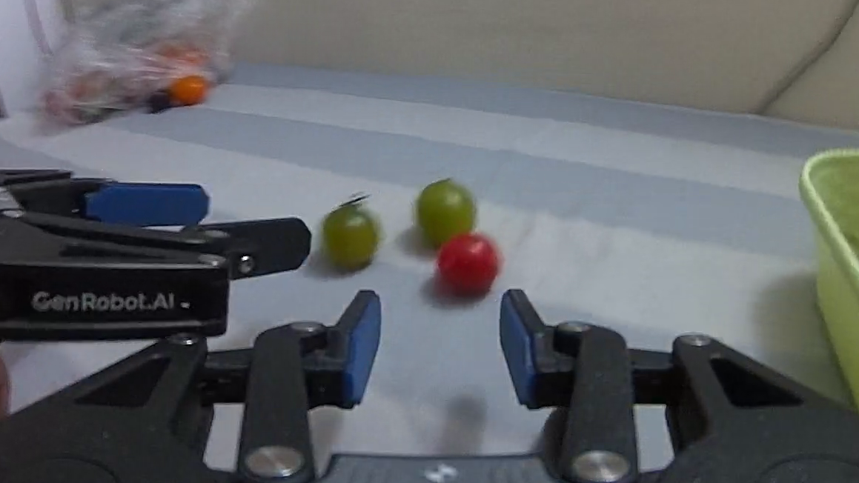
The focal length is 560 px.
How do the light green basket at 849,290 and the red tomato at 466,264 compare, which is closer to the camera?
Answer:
light green basket
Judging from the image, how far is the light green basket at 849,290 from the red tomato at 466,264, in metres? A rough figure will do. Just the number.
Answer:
0.14
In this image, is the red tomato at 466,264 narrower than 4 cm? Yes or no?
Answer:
Yes
